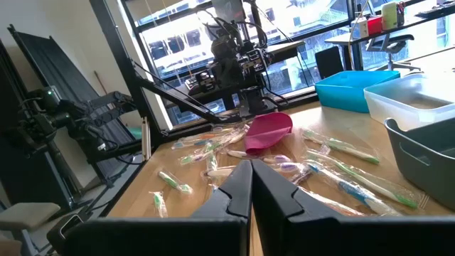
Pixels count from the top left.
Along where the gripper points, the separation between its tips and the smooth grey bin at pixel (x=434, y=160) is 12.3 centimeters.
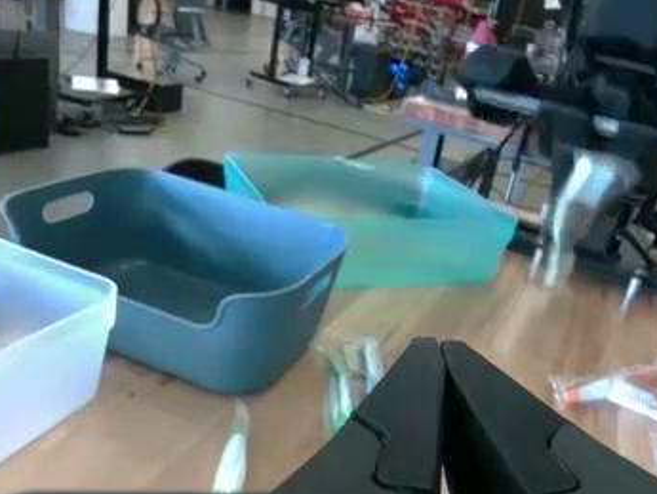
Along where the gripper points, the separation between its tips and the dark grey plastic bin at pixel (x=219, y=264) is 37.2 centimeters.
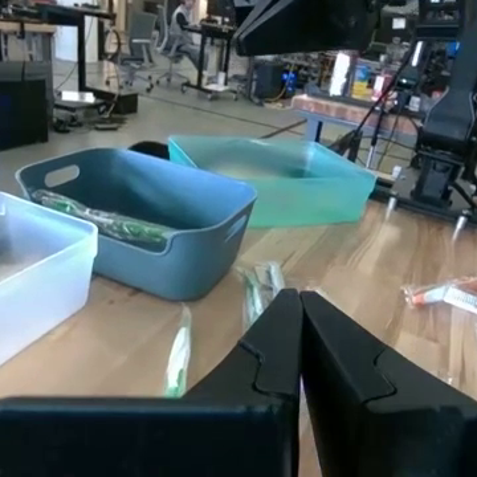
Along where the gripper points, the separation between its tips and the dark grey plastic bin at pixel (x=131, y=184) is 39.7 centimeters.
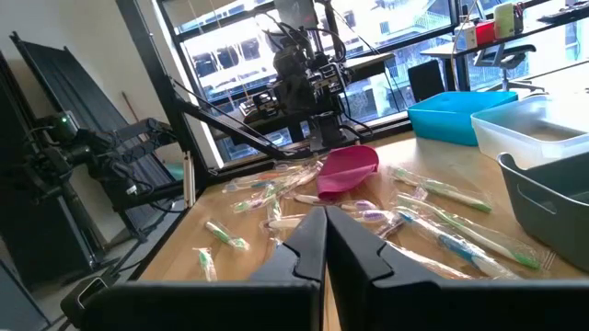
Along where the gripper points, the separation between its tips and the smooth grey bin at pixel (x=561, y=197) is 12.2 centimeters.
